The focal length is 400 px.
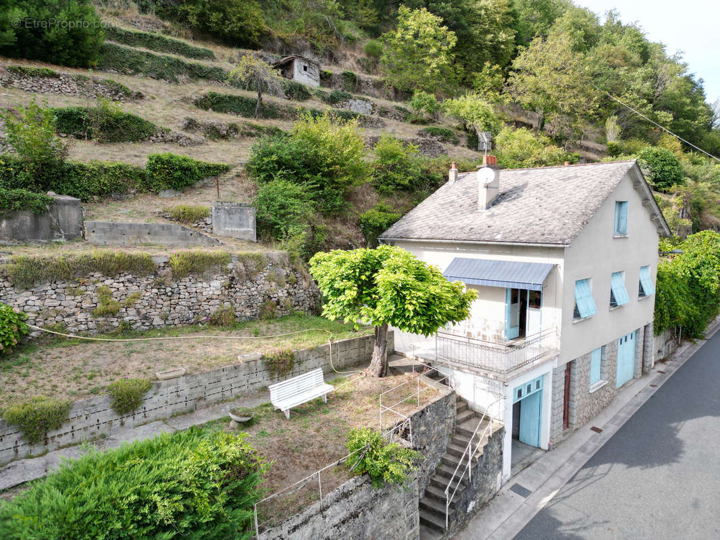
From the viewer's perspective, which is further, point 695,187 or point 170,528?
point 695,187

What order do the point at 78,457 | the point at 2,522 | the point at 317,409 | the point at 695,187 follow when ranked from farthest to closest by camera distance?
1. the point at 695,187
2. the point at 317,409
3. the point at 78,457
4. the point at 2,522

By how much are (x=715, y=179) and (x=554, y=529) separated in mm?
50370

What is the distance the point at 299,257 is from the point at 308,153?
5.84 m

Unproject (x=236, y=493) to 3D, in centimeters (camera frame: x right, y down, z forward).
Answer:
(-201, 364, 652)

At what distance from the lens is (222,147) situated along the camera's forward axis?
81.4 ft

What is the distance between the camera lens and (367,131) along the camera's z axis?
33375 millimetres

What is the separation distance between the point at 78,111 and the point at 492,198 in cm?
2126

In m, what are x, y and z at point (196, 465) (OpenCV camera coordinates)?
(-2.46, 2.95, 6.03)

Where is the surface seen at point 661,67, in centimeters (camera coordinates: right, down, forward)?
(4127, -2778, 5472)

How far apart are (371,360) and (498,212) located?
7.51 metres

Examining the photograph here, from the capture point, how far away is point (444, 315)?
10930mm

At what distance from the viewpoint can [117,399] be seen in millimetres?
9461

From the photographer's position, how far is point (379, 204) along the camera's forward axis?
21.5 m

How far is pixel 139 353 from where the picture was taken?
11.6 metres

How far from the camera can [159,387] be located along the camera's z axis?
10.1 meters

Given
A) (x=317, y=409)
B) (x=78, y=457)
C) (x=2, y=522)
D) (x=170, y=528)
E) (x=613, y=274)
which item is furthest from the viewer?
(x=613, y=274)

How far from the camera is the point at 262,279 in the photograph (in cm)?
1577

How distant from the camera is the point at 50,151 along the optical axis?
1591 cm

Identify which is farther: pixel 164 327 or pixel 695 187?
pixel 695 187

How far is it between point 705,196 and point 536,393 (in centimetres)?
4228

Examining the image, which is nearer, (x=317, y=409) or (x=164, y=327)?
(x=317, y=409)

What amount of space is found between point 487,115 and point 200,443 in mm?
37855
